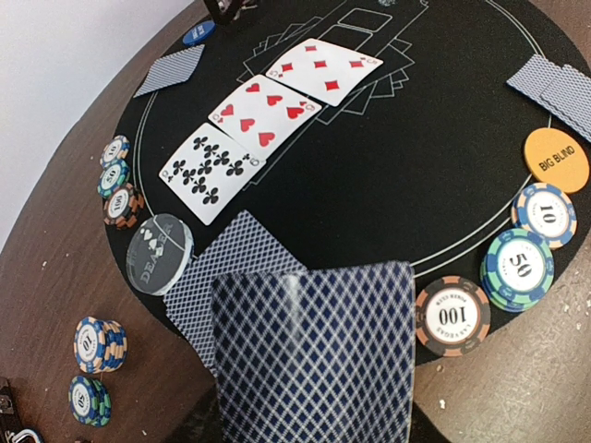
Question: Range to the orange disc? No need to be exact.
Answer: 15 centimetres.

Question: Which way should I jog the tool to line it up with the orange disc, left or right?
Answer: Right.

